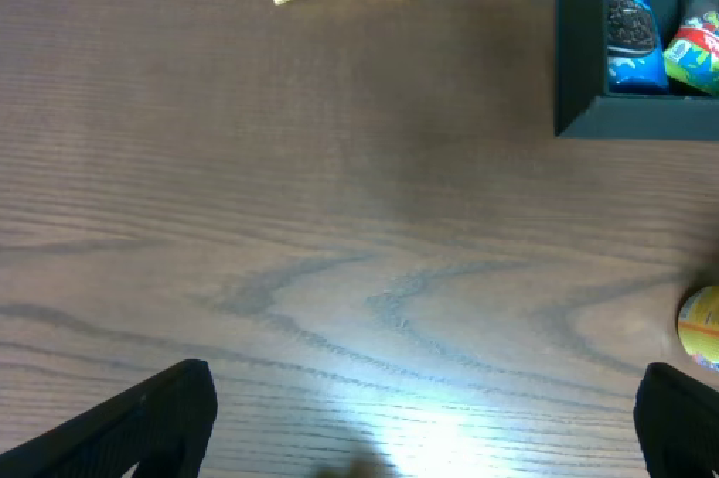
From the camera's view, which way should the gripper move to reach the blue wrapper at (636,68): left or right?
right
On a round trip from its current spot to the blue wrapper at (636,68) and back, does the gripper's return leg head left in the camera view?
yes
